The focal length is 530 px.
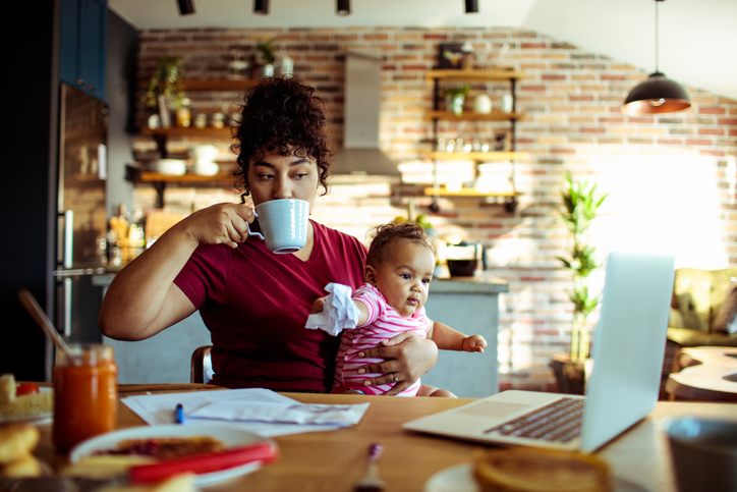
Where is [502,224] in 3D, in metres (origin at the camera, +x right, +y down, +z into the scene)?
(1.16, -0.18, 4.61)

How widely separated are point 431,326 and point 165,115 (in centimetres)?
381

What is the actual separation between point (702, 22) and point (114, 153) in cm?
448

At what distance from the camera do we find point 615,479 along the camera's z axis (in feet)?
1.92

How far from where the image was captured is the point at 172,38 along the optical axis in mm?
4770

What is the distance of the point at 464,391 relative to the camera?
2.74m

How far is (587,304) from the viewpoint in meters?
4.12

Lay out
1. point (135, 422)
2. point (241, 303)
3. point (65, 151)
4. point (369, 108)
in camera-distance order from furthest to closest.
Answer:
point (369, 108), point (65, 151), point (241, 303), point (135, 422)

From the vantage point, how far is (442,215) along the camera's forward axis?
4641 mm

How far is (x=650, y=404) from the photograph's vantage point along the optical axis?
0.86m

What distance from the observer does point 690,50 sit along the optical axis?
397 centimetres

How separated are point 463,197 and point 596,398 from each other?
4106 millimetres

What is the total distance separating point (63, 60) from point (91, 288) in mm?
1478

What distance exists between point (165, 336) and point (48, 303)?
1111mm

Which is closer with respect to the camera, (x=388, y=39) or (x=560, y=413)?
(x=560, y=413)

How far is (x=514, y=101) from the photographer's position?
4.55 metres

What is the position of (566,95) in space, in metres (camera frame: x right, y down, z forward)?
(1.70, -1.30, 4.59)

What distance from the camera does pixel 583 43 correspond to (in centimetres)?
451

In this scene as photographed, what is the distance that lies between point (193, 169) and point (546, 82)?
311 cm

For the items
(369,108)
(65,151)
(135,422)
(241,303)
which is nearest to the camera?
(135,422)

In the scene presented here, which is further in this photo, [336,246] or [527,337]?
[527,337]

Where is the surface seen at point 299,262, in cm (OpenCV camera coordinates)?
(-18, 4, 143)

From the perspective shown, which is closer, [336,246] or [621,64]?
[336,246]
